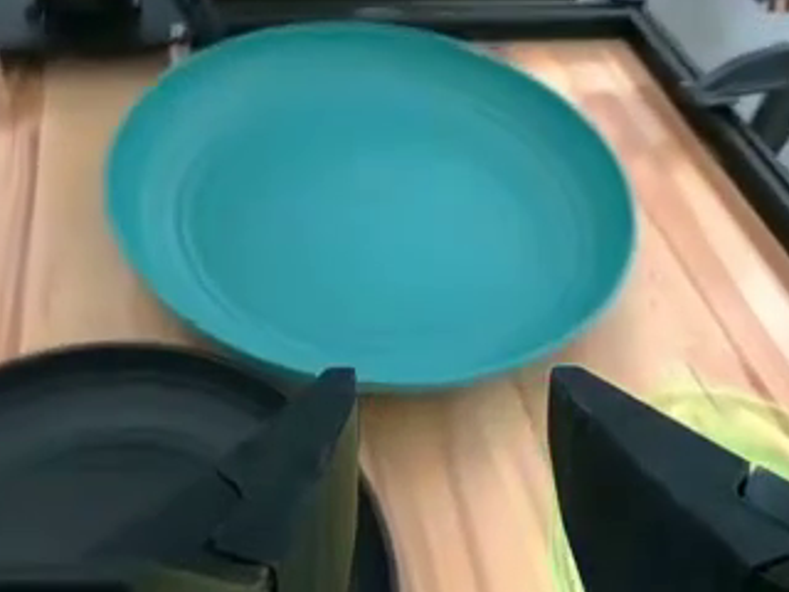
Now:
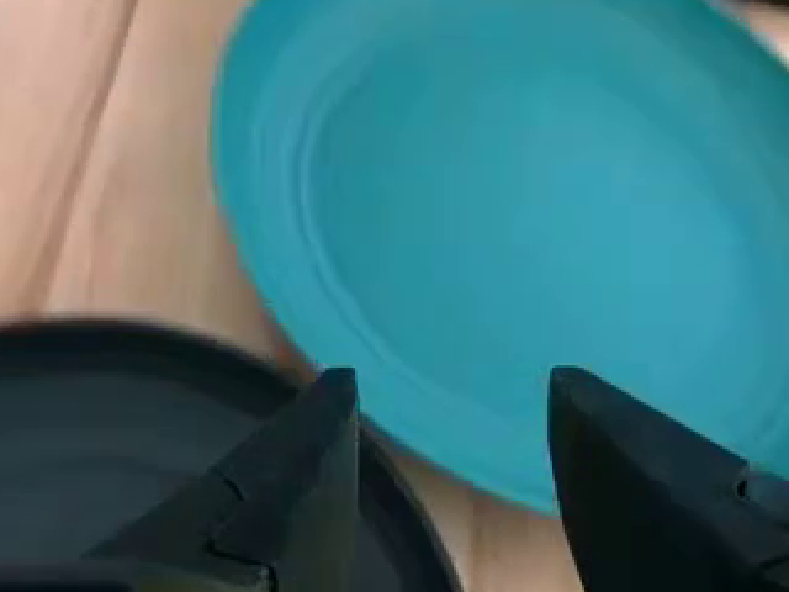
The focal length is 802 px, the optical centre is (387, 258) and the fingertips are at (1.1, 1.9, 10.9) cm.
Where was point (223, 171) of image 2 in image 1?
[127, 248]
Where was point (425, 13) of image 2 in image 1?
[249, 109]
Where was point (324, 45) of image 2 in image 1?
[179, 148]
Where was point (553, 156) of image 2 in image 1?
[370, 181]
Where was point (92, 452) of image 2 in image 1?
[79, 444]
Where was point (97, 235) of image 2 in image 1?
[45, 313]
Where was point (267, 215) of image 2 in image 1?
[164, 264]
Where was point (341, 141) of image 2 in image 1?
[208, 208]
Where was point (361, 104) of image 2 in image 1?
[217, 181]
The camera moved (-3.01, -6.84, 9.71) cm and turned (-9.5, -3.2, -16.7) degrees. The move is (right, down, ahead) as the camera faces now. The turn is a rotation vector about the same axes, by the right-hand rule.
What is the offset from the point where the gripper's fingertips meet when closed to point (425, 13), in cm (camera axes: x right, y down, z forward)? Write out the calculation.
Same point in image 1: (249, 109)
Lens distortion: small
Corrected for the turn = (249, 109) rotated by (9.5, 3.2, 16.7) degrees = (359, -60)
Shift in y = -60 − 13 = -73 px
Pixels from centre = -60 − 258 = -318 px
Depth = (focal length × move down − pixels from centre × move ahead) ÷ shift = (802 × (-6.84) − (-318) × 9.71) ÷ (-73) = (-5485.68 − (-3087.78)) ÷ (-73) = -2397.9 ÷ (-73) = 32.8 cm
Right of the camera = (x − centre x) × depth ÷ focal length = (425 − 387) × 32.8 ÷ 802 = 1.6 cm
Down from the camera = (y − centre y) × depth ÷ focal length = (13 − 258) × 32.8 ÷ 802 = -10.0 cm
Offset = (right, down, depth) − fingertips = (1.6, -10.0, 32.8) − (1.1, 1.9, 10.9) = (0.5, -11.9, 21.9) cm
Would the fingertips close on that exact spot? no
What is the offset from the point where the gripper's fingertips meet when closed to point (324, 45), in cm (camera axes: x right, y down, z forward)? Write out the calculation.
Same point in image 1: (179, 148)
Lens distortion: small
Corrected for the turn = (179, 148) rotated by (9.5, 3.2, 16.7) degrees = (279, -39)
Shift in y = -39 − 45 = -84 px
Pixels from centre = -39 − 258 = -297 px
Depth = (focal length × move down − pixels from centre × move ahead) ÷ shift = (802 × (-6.84) − (-297) × 9.71) ÷ (-84) = (-5485.68 − (-2883.87)) ÷ (-84) = -2601.81 ÷ (-84) = 31.0 cm
Right of the camera = (x − centre x) × depth ÷ focal length = (324 − 387) × 31.0 ÷ 802 = -2.4 cm
Down from the camera = (y − centre y) × depth ÷ focal length = (45 − 258) × 31.0 ÷ 802 = -8.2 cm
Offset = (right, down, depth) − fingertips = (-2.4, -8.2, 31.0) − (1.1, 1.9, 10.9) = (-3.5, -10.1, 20.1) cm
Would the fingertips close on that exact spot? no
